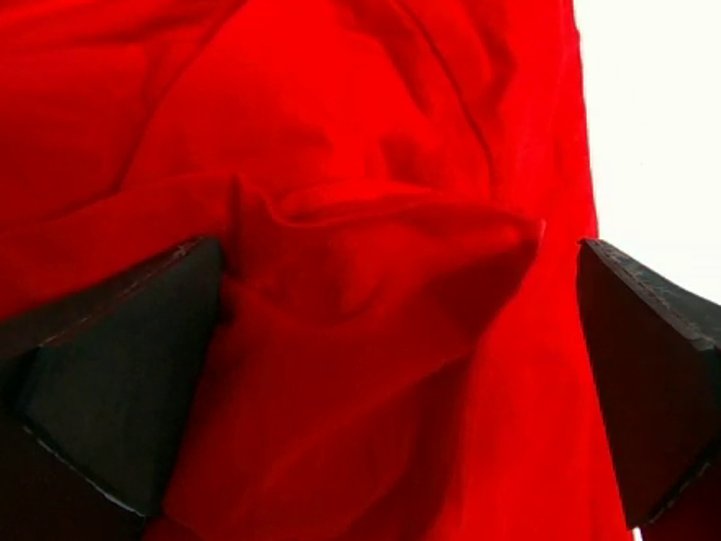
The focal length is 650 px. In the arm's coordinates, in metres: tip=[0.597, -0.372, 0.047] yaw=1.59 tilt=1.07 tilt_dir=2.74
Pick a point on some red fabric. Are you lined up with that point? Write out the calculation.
Red fabric: pixel (259, 13)
Going straight down, the gripper lands at: (380, 251)
Error right in the picture ≈ -0.024 m
Error up in the picture ≈ 0.057 m
Picture right, in the arm's axes = (cos(yaw), sin(yaw)) = (cos(1.59), sin(1.59)) = (-0.019, 1.000)
Picture up, in the arm's axes = (-sin(yaw), cos(yaw)) = (-1.000, -0.019)
Move = error right × picture right + error up × picture up = -0.024 × (-0.019, 1.000) + 0.057 × (-1.000, -0.019) = (-0.057, -0.025) m
Goal = tip + move = (0.597, -0.372) + (-0.057, -0.025) = (0.540, -0.397) m
Length of the move = √((-0.057)² + (-0.025)²) = 0.062 m
Lined up (within 0.02 m)? 0.062 ≥ 0.02, so no
